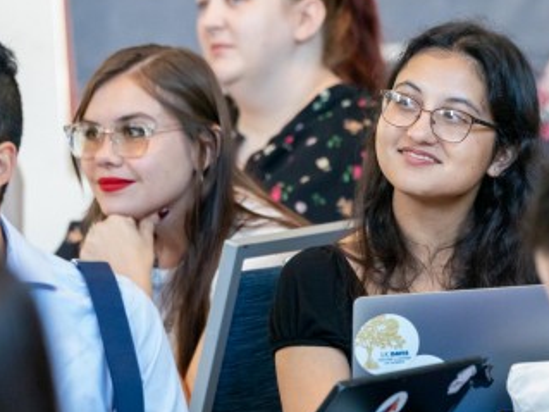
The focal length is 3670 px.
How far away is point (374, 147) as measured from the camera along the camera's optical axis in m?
6.79

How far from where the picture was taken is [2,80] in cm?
642

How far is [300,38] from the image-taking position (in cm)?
899

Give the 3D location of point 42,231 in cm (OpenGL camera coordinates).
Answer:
(-74, -8, -1172)

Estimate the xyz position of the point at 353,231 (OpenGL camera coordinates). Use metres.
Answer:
(0.14, -0.05, -6.61)

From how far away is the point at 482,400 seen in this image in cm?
559

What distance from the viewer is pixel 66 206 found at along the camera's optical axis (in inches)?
461

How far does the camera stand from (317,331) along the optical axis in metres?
6.35

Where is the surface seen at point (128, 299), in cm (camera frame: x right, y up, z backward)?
(-23, -15, -588)

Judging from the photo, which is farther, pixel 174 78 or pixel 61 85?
pixel 61 85

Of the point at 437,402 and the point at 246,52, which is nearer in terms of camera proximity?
the point at 437,402

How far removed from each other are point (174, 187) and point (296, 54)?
5.16 feet

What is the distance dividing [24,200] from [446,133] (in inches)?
206

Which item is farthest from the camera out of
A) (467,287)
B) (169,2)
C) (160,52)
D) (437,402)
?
(169,2)

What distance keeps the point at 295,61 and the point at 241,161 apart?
0.93ft

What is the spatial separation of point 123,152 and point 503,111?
1.11 m

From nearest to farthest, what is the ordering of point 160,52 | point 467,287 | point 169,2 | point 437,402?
point 437,402, point 467,287, point 160,52, point 169,2

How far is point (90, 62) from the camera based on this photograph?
38.1 feet

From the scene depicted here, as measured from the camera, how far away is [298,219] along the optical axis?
298 inches

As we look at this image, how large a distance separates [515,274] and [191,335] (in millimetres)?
888

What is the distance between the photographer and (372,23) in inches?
368

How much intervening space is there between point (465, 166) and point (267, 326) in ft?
1.53
